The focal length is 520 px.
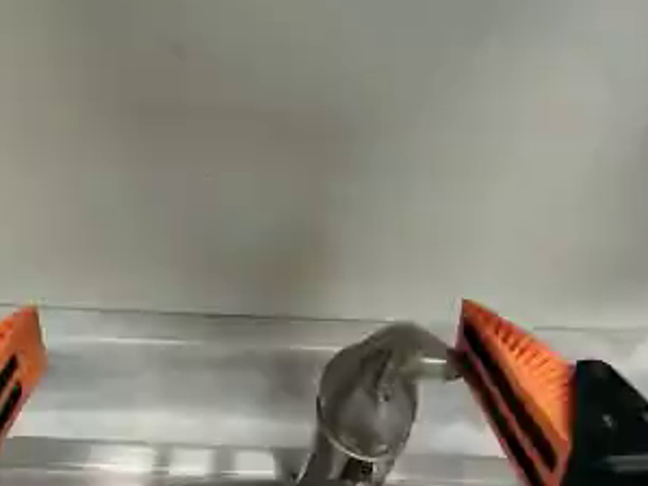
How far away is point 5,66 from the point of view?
0.751 ft

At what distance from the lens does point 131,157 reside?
27.6cm

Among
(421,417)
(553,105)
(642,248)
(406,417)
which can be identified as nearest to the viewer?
(406,417)

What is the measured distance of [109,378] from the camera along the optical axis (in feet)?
1.25

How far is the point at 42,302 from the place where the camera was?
1.163 feet

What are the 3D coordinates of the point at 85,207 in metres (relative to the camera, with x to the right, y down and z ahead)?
(-0.146, -0.021, 0.298)

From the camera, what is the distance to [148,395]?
398 mm

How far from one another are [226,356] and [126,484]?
0.12 m

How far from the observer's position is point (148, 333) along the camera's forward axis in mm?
366

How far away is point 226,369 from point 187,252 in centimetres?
10.3

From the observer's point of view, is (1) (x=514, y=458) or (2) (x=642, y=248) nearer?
(1) (x=514, y=458)

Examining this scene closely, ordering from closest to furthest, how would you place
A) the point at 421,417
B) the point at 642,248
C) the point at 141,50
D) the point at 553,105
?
the point at 141,50
the point at 553,105
the point at 642,248
the point at 421,417

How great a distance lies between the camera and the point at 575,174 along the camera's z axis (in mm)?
322

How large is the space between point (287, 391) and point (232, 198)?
176mm

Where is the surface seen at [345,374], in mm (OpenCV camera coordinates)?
(8, 61, 255)

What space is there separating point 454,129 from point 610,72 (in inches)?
3.02

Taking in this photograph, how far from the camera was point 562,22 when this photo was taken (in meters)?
0.25

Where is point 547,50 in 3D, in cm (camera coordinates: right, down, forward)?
(10.6, -9.3, 26.2)

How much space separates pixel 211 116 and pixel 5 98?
0.11 metres

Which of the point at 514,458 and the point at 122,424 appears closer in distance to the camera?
the point at 514,458

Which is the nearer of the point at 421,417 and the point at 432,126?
the point at 432,126

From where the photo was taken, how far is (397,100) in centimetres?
27.2

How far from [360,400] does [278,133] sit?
14.0cm
